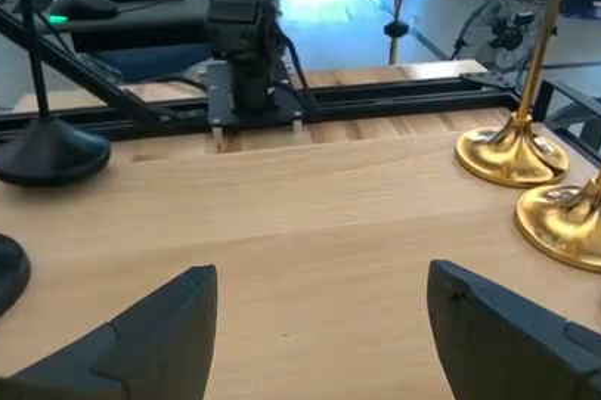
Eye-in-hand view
**Can you see if the black holder seen at column 55, row 154 is left of the fingertips?
[A] No
[B] Yes**
B

**Side of the gold candle stick holder seen at column 576, row 223 with respect to the end effector: left or right?
[A] right
[B] left**
A

**What distance is the gold candle stick holder seen at column 576, row 223 from the camera at?
[A] 24.1 centimeters
[B] 16.1 centimeters
[C] 10.8 centimeters
[D] 35.9 centimeters**
A

**What is the depth gap between the gripper fingertips and the black holder seen at column 55, row 154, along the approach direction only?
[A] 80.3 centimeters
[B] 19.4 centimeters
[C] 50.0 centimeters
[D] 31.1 centimeters**
B

